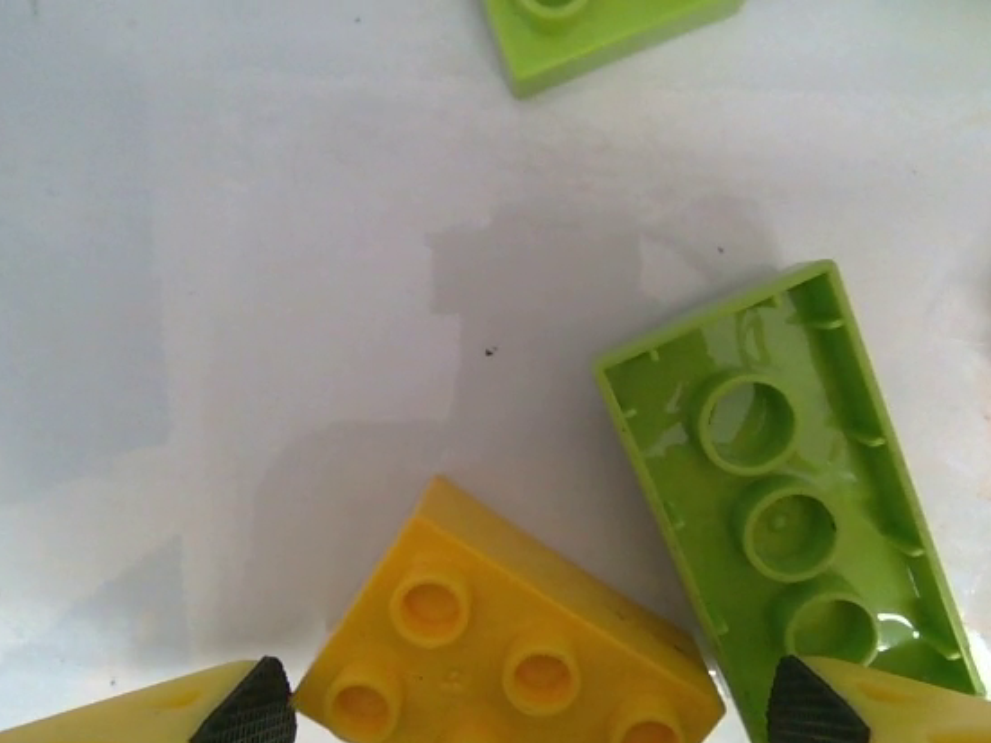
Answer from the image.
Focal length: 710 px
1. In a vertically flipped version of this photo, is the upturned green brick at (786, 522) on the right or left?
right
2. Reading the objects left to right like words in a sentence, does the yellow six-stud brick at (517, 682) come after or before the upturned green brick at (786, 522)?
before
